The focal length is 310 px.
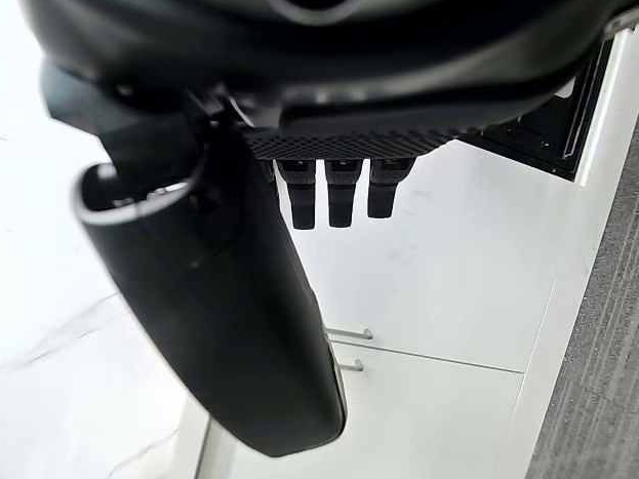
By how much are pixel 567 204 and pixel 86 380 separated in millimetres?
1041

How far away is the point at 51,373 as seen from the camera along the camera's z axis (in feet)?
1.894

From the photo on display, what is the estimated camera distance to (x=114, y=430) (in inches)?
23.73

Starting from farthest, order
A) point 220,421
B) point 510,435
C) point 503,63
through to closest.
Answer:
1. point 510,435
2. point 220,421
3. point 503,63

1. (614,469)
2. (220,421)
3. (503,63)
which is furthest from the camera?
(614,469)

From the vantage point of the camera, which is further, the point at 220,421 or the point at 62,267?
the point at 62,267

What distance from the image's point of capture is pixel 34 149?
1.835ft

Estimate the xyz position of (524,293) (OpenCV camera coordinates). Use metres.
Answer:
(0.442, 0.117, 0.659)

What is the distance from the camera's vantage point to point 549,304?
678 millimetres

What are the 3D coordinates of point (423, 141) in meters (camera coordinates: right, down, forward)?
(0.024, -0.023, 0.073)

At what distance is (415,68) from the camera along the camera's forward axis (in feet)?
0.149

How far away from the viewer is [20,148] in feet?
1.819

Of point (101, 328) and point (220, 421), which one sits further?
point (101, 328)

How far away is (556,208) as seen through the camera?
658 mm

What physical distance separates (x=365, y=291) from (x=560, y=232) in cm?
46.5

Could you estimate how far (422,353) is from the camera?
609 millimetres

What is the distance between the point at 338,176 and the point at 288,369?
9.6 cm

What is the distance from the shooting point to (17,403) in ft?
1.862

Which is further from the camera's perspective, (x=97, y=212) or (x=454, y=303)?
(x=454, y=303)

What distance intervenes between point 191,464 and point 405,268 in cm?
49.8

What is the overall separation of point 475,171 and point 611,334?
0.433 m

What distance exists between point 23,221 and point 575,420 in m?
1.148

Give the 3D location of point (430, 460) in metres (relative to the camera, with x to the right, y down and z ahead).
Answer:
(0.231, 0.461, 0.636)
